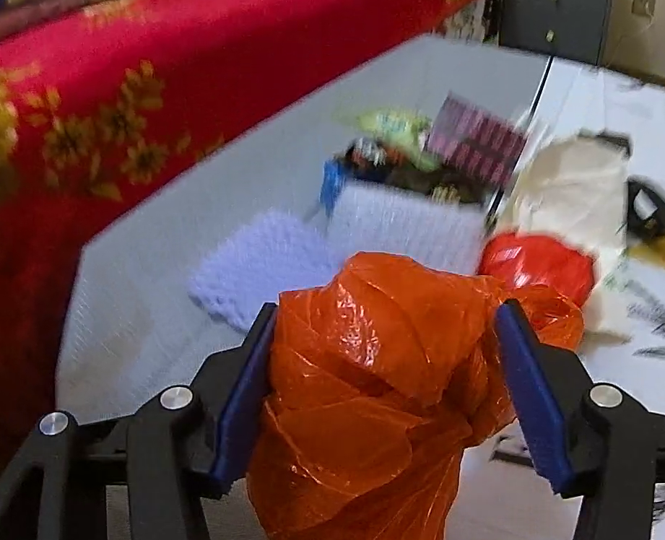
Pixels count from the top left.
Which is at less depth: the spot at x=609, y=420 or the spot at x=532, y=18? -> the spot at x=609, y=420
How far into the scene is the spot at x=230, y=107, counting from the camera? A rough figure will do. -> 402 millimeters
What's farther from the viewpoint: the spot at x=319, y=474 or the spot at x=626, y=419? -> the spot at x=319, y=474
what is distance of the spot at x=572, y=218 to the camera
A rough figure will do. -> 279 millimeters
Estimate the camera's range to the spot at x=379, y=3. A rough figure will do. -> 578 millimeters
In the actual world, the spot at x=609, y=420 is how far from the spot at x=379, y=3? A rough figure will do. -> 668 millimeters
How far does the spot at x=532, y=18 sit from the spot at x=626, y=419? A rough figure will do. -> 1333 millimeters
